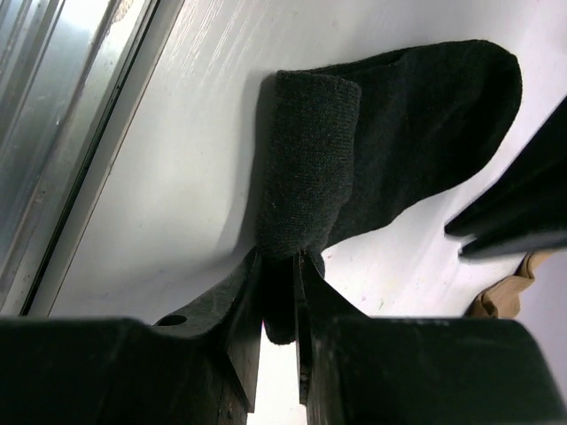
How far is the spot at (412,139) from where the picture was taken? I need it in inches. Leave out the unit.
7.2

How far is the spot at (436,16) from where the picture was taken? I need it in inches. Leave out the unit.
6.7

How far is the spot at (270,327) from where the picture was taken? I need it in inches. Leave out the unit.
5.5

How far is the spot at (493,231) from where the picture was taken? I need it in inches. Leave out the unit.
5.2

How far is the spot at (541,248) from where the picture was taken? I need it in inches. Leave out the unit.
5.1

